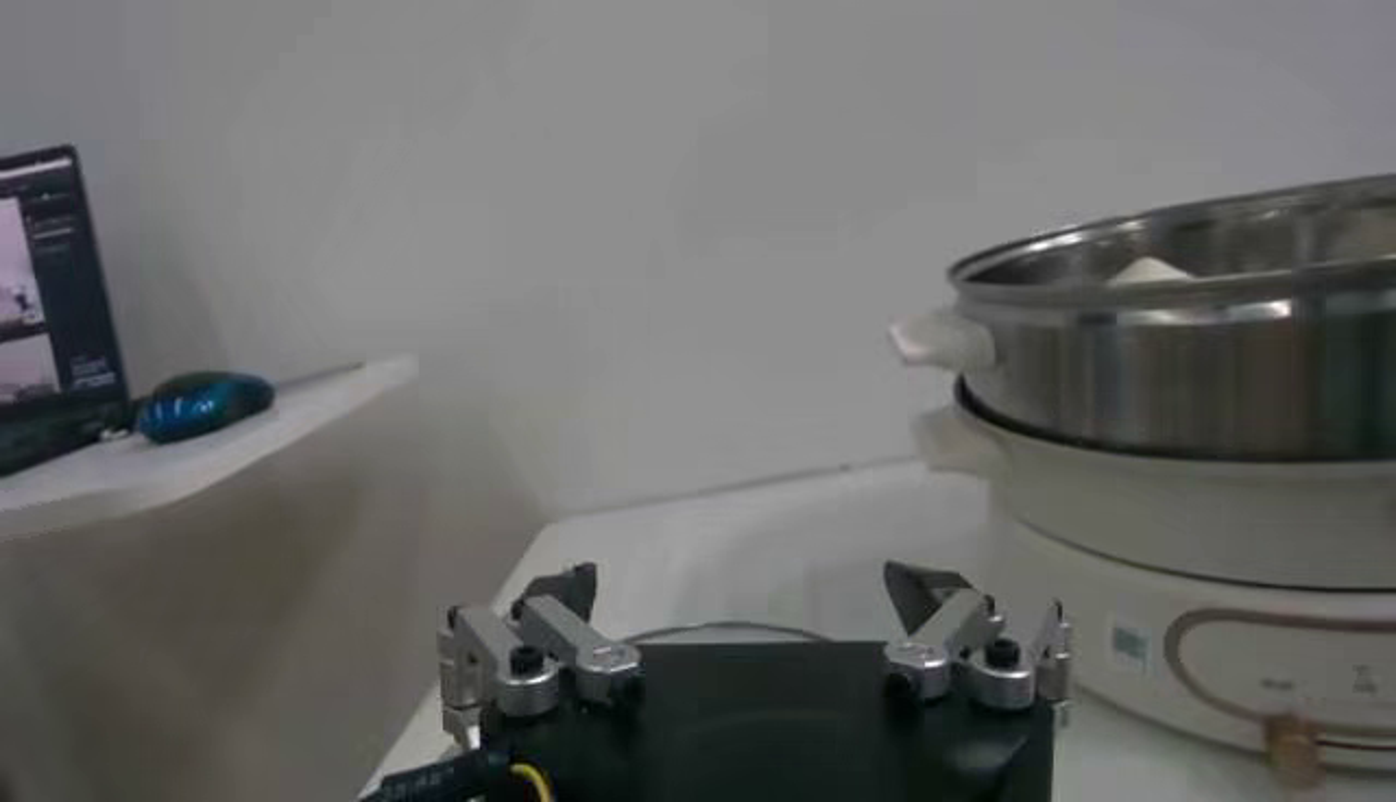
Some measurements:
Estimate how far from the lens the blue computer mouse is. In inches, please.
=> The blue computer mouse sits about 18.2 inches away.
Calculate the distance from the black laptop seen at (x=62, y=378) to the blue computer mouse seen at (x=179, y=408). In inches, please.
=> ~13.2 inches
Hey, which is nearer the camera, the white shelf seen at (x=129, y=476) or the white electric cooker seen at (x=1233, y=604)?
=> Pretty sure it's the white electric cooker.
